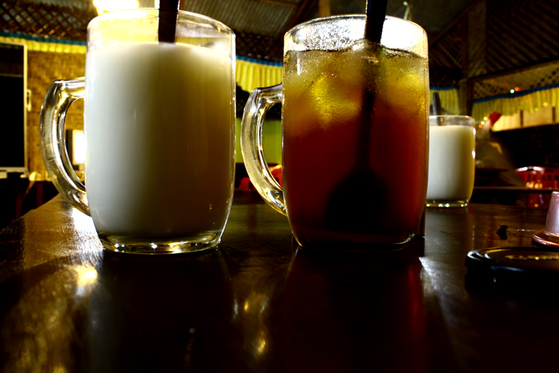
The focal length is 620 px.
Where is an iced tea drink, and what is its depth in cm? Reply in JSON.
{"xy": [353, 133], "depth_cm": 31.2}
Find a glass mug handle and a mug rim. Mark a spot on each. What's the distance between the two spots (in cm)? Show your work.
Glass mug handle: at (59, 143), depth ≈ 34.7 cm
Mug rim: at (153, 10), depth ≈ 31.7 cm
Difference across the image ≈ 8.8 cm
Depth difference = 34.7 - 31.7 = 3.0 cm
Straight-line distance = √(difference across the image² + depth difference²) = √(8.8² + 3.0²) = 9.3 cm
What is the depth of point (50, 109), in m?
0.349
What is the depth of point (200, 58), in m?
0.318
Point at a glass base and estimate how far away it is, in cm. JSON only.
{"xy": [158, 244], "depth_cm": 31.0}
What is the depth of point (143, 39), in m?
0.320
